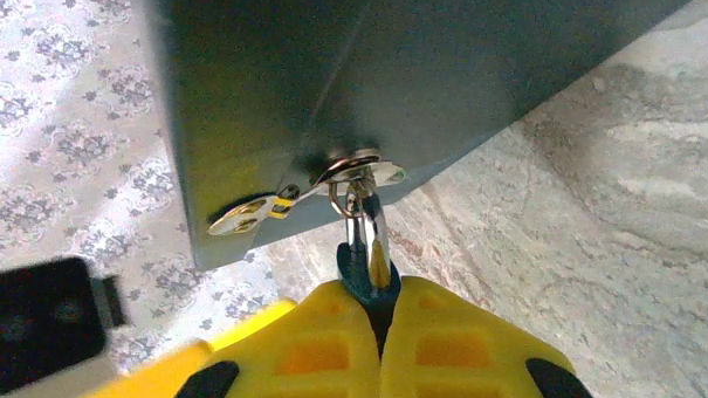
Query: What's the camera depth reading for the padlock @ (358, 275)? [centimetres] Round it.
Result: 8
